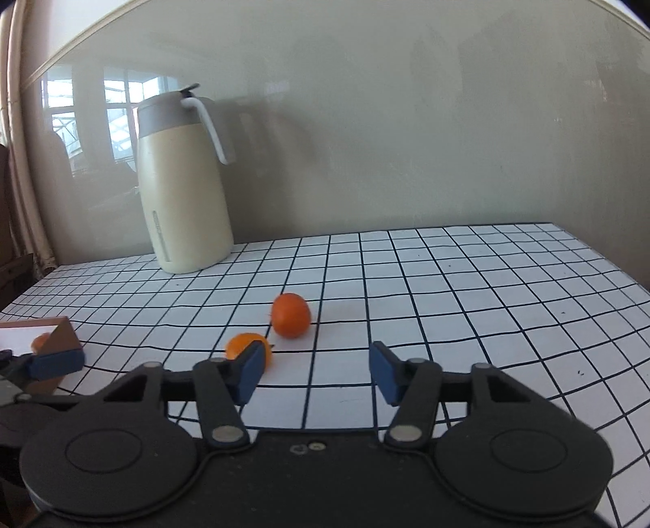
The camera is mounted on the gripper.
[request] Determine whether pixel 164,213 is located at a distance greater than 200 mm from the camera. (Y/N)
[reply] Y
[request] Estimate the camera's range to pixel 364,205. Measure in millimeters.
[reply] 503 mm
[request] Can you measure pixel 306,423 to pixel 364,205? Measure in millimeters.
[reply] 395 mm
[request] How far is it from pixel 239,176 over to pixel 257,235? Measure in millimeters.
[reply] 113 mm
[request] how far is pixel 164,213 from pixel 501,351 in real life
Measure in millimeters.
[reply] 434 mm
